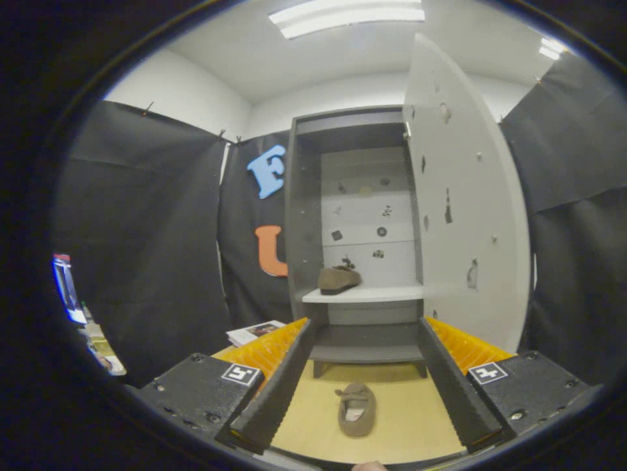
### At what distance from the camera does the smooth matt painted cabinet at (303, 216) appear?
About 68.6 centimetres.

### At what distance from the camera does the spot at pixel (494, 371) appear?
About 4.7 centimetres.

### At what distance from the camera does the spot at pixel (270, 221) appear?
About 120.3 centimetres.

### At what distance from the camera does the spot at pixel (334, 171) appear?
About 87.9 centimetres.

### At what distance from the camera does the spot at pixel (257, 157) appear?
About 129.5 centimetres.

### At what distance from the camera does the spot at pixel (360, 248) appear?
About 79.6 centimetres.

